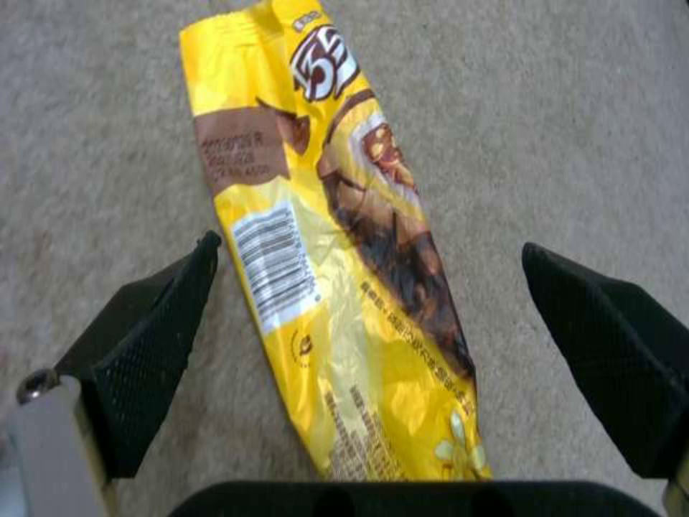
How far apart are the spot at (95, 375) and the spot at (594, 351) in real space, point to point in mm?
roughly 112 millimeters
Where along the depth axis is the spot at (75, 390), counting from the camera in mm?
roughly 64 millimeters
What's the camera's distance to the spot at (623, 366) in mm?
roughly 79 millimeters
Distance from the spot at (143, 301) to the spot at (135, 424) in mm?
roughly 21 millimeters
